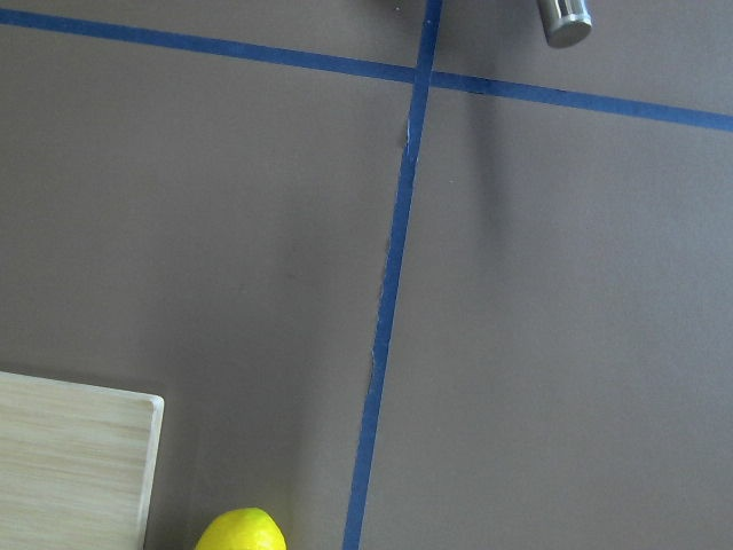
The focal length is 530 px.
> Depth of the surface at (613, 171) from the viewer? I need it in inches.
13.6 in
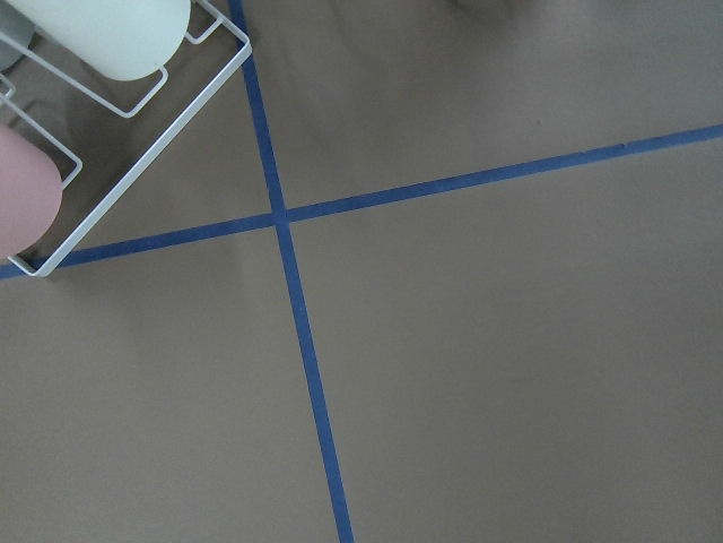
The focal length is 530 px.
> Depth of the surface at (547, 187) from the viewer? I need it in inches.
15.5 in
